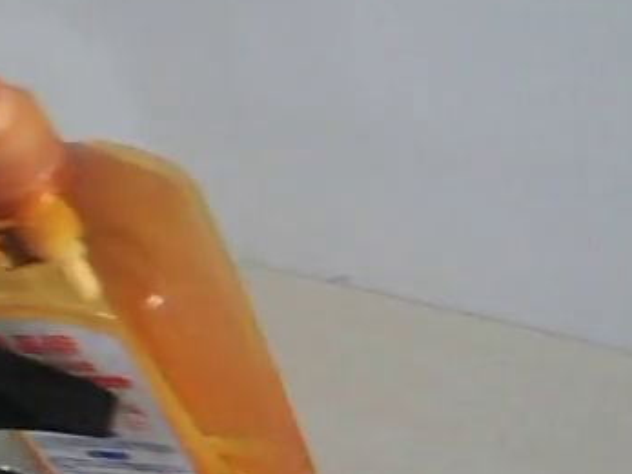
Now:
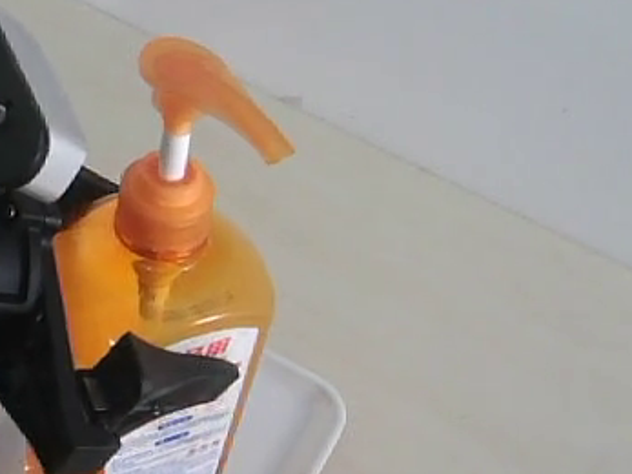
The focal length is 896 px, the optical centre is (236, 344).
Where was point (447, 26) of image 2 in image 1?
[470, 187]
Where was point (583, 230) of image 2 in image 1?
out of view
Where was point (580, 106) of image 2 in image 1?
[618, 232]
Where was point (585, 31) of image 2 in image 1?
[603, 166]
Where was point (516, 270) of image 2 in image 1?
[599, 398]
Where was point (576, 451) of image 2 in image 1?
out of view
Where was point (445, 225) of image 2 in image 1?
[516, 367]
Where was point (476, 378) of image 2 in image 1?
out of view
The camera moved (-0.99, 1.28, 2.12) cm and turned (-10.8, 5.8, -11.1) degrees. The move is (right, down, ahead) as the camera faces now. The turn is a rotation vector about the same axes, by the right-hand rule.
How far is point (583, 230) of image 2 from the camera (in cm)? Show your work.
In image 1: out of view, so can't triangulate
Depth by eye ~ 73.4 cm
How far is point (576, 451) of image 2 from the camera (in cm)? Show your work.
In image 1: out of view, so can't triangulate
Depth by eye ~ 59.8 cm
